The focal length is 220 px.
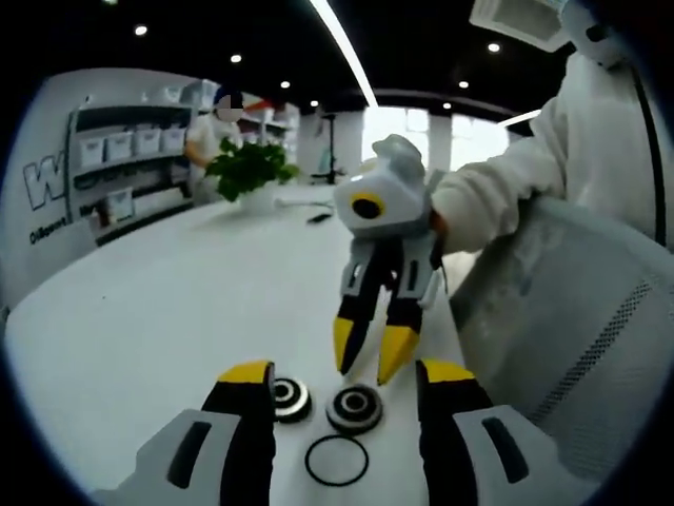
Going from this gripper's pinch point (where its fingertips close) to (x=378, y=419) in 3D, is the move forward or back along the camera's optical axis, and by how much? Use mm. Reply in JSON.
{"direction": "forward", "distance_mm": 19}

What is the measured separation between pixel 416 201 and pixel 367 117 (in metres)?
5.50

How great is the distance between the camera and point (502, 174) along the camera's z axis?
21.1 cm

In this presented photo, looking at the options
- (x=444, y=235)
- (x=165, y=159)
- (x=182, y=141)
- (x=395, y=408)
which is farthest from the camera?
(x=165, y=159)

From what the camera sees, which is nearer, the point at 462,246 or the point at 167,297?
the point at 462,246

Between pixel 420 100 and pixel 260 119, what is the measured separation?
12.055 feet

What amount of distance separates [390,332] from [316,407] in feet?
0.29

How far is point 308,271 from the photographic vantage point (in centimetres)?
38.0

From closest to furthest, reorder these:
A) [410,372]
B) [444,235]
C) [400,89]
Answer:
[410,372], [444,235], [400,89]

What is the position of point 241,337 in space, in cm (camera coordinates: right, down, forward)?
(-11.3, 8.9, 22.4)

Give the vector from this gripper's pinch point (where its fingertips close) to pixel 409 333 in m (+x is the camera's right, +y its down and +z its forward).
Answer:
(0.045, -0.004, 0.036)

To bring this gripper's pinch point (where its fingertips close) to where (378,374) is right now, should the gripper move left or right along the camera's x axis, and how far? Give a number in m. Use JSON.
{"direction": "right", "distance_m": 0.023}

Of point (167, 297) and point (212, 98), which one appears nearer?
point (167, 297)

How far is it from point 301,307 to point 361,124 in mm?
5431

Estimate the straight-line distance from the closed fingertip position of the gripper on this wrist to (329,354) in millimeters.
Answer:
103

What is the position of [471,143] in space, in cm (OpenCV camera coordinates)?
(304.4, -271.7, 414.1)

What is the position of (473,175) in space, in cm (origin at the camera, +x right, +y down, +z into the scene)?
(16.5, -10.5, 23.3)

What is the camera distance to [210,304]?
278 millimetres

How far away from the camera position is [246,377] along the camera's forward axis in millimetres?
84

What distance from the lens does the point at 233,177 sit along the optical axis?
2.261 feet

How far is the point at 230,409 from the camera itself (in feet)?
0.20

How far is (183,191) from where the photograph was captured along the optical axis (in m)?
2.20

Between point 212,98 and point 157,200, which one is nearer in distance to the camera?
point 157,200

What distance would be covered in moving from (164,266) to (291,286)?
32.3 centimetres

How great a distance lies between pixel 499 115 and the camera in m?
3.52

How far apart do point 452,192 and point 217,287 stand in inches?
14.42

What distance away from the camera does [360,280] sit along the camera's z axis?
19.9 cm
